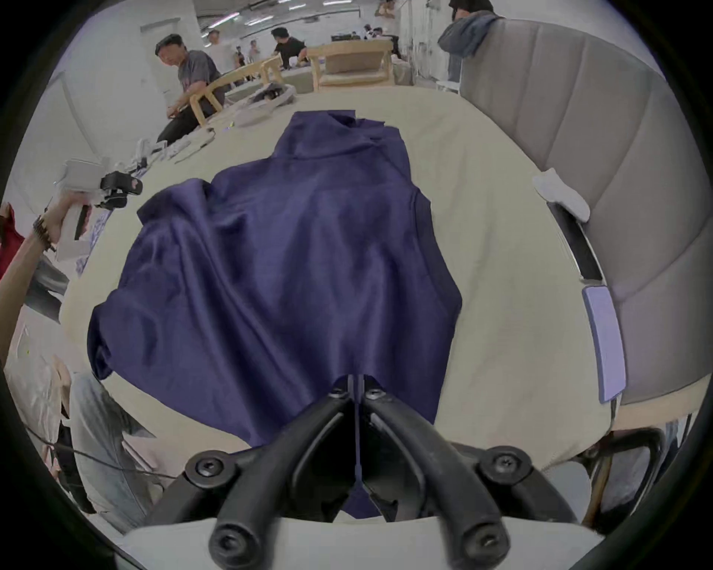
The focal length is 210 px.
Query: Depth to point (326, 253), please. I need it in m.
Result: 0.220 m
Query: Please determine how far apart point (478, 144) and point (326, 253) are. I need it in m.
Result: 0.408 m
Query: Estimate the camera's range to point (478, 144). I need it in m.
Result: 0.333 m
Query: Which is nearer to us in this shot, point (284, 320) or point (408, 218)?
Result: point (284, 320)
Query: Out of point (235, 226) and point (353, 309), which is closer in?
Result: point (353, 309)
